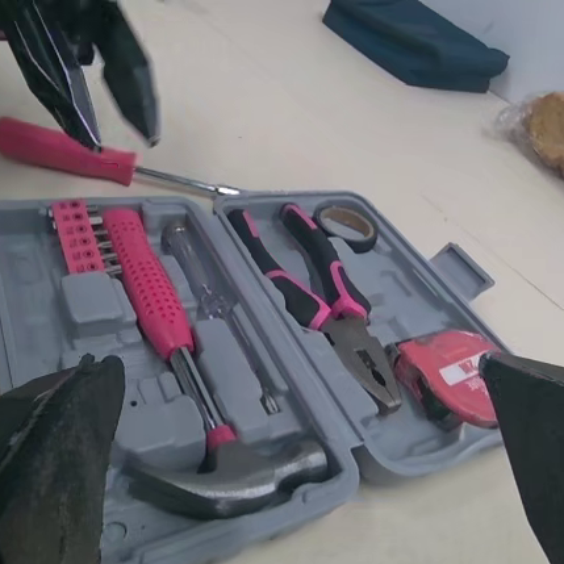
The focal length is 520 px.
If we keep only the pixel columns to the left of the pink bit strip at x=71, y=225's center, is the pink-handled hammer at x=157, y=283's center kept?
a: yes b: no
b
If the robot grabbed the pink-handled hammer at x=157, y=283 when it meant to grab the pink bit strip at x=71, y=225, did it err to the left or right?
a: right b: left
a
